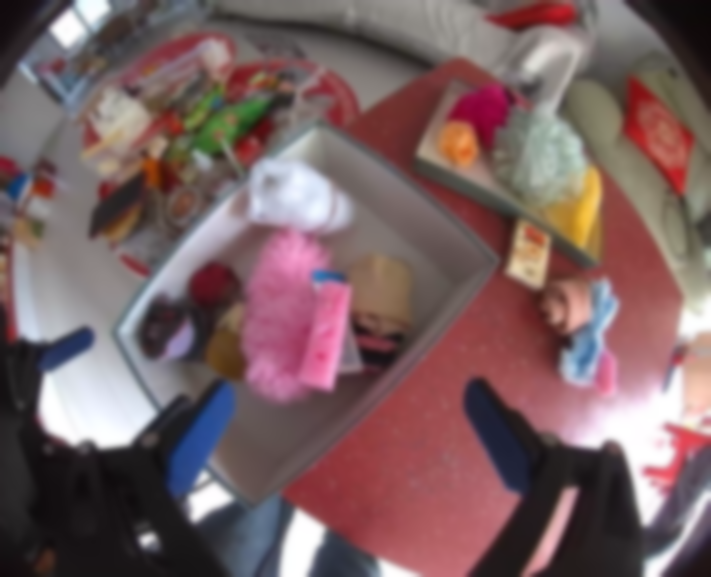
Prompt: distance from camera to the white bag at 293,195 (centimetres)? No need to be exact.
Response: Its depth is about 20 centimeters.

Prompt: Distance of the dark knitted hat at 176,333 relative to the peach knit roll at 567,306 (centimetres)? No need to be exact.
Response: The distance is about 39 centimeters.

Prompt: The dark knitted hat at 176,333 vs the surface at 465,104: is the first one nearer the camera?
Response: Yes.

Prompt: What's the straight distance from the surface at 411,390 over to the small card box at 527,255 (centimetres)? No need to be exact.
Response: That's roughly 21 centimeters.

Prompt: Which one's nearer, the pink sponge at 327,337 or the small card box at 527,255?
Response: The pink sponge, I think.

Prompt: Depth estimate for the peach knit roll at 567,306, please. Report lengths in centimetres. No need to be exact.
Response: It's 23 centimeters away.

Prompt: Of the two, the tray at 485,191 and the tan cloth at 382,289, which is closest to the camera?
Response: The closer one is the tan cloth.

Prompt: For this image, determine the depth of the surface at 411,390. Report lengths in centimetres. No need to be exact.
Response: Roughly 27 centimeters from the viewpoint.

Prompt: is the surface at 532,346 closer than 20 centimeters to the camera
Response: No.

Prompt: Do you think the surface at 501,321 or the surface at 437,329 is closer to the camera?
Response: The surface at 437,329 is the nearer one.

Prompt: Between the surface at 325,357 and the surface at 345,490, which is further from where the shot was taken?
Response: The surface at 345,490 is the farther one.

